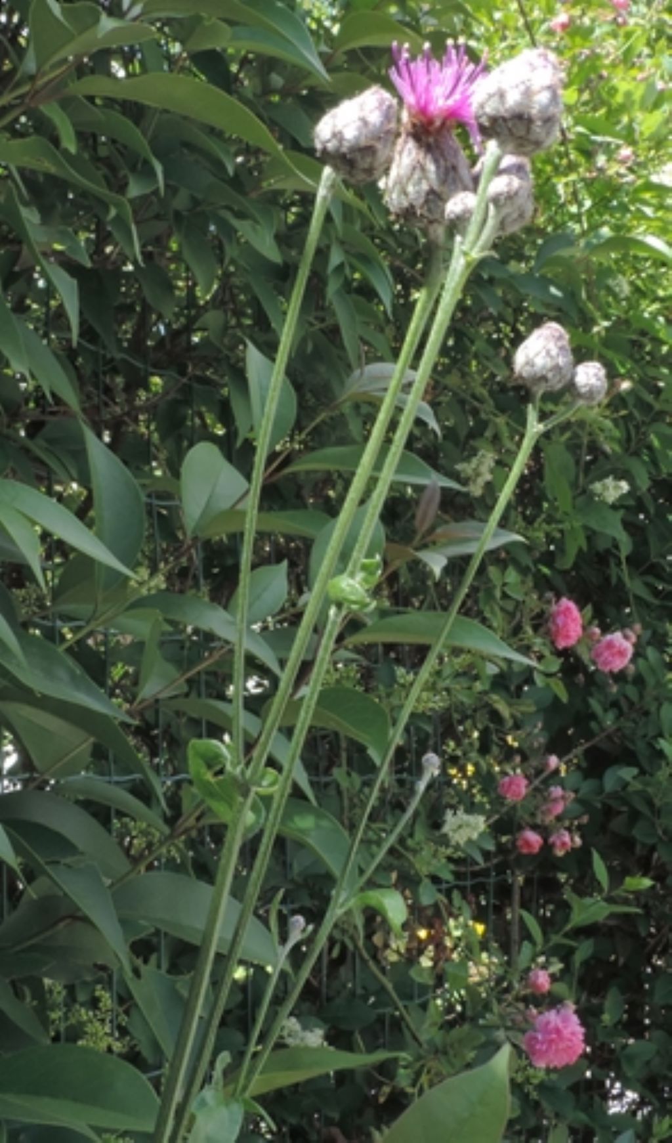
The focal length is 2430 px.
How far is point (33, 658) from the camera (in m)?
0.69
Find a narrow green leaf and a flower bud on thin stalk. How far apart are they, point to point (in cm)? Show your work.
Narrow green leaf: at (185, 103), depth ≈ 72.6 cm
Flower bud on thin stalk: at (521, 102), depth ≈ 55.7 cm
Offset in the image plane ≈ 9.3 cm
Depth offset = 72.6 − 55.7 = 16.9 cm
Straight-line distance = √(offset in the image plane² + depth offset²) = √(9.3² + 16.9²) = 19.3 cm
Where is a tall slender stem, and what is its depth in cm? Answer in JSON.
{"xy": [263, 446], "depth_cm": 57.9}
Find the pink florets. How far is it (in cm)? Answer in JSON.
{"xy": [437, 86], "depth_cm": 59.1}
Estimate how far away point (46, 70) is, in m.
0.72
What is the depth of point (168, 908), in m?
0.76
